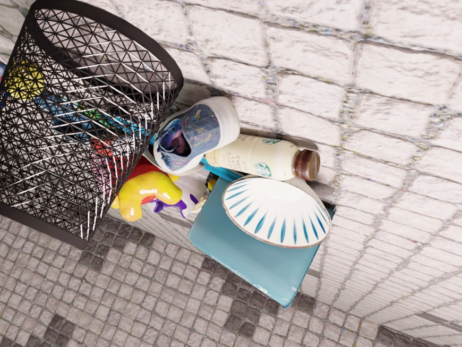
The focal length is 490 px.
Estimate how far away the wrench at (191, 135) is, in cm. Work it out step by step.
Edges: (153, 163), (235, 107)
Actual span parallel to the image plane ~ 17.1 cm
Apparent span = sqrt((235 - 153)**2 + (163 - 107)**2) = 99 px
Depth = focal length * actual span / apparent span = 490 * 17.1 / 99 = 84.6 cm
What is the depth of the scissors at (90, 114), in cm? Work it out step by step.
Edges: (65, 104), (121, 125)
Actual span parallel to the image plane ~ 11.1 cm
Apparent span = sqrt((121 - 65)**2 + (125 - 104)**2) = 60 px
Depth = focal length * actual span / apparent span = 490 * 11.1 / 60 = 90.7 cm
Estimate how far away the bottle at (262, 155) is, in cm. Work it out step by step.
Edges: (206, 152), (317, 174)
Actual span parallel to the image plane ~ 15.9 cm
Apparent span = sqrt((317 - 206)**2 + (174 - 152)**2) = 113 px
Depth = focal length * actual span / apparent span = 490 * 15.9 / 113 = 68.9 cm
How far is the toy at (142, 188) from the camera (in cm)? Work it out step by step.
Edges: (159, 169), (126, 221)
Actual span parallel to the image plane ~ 12.2 cm
Apparent span = sqrt((159 - 126)**2 + (221 - 169)**2) = 62 px
Depth = focal length * actual span / apparent span = 490 * 12.2 / 62 = 96.4 cm
